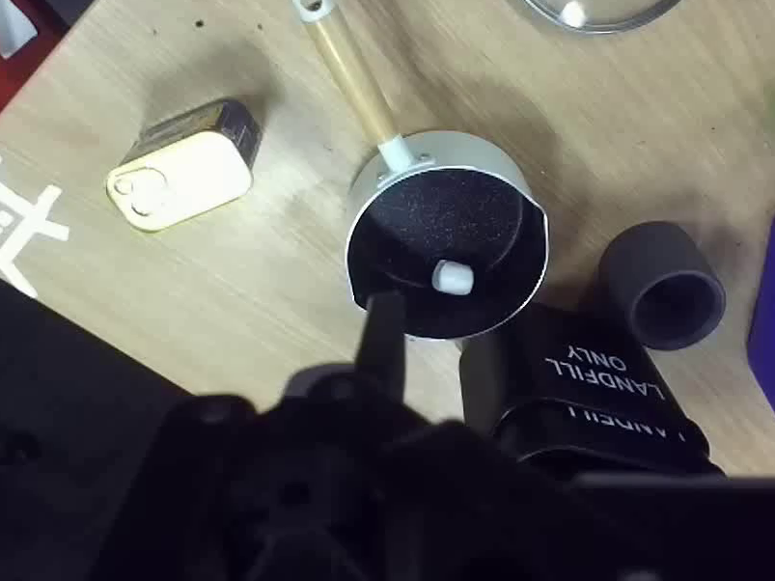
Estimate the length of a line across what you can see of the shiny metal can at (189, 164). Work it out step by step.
Physical size ~ 11.8 cm
Edge pixels: (109, 197), (261, 135)
Size in the image = sqrt((261 - 109)**2 + (197 - 135)**2) = 164 px
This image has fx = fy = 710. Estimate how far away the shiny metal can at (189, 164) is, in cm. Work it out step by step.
Distance from the camera = focal length * physical size / size in the image = 710 * 11.8 / 164 = 51.1 cm
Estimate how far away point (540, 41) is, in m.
0.579
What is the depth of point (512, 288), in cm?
59.9
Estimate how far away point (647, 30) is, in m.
0.583
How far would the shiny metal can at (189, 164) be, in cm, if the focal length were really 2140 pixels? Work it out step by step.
Distance from the camera = focal length * physical size / size in the image = 2140 * 11.8 / 164 = 154.0 cm
